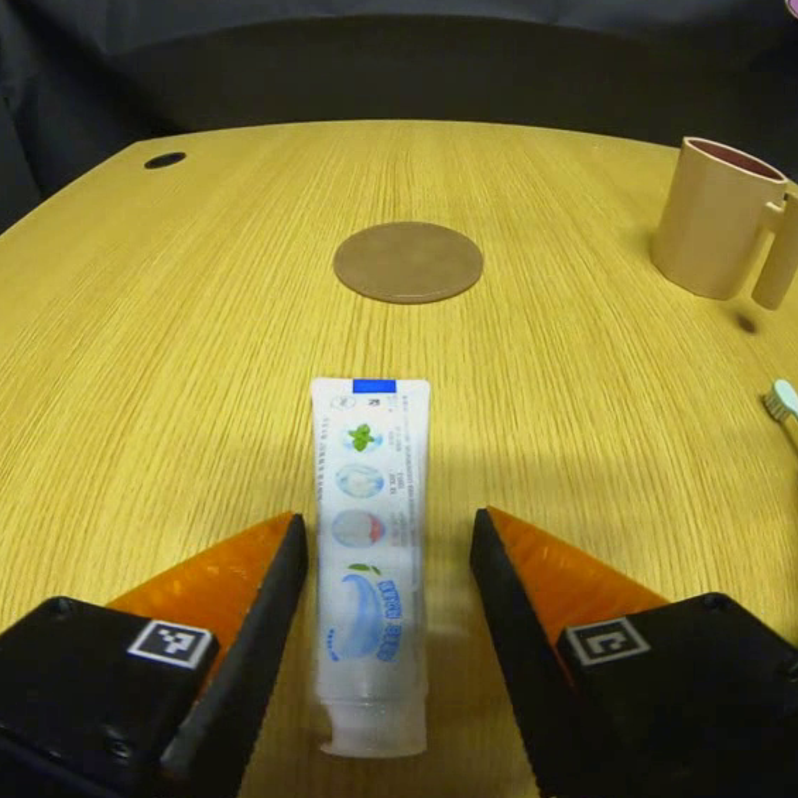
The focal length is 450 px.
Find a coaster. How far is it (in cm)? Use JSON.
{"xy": [408, 264], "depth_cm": 26.8}
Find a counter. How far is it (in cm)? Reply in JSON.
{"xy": [89, 387], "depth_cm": 18.7}
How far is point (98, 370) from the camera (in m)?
0.20
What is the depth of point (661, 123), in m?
0.50
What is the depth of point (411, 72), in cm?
49.3
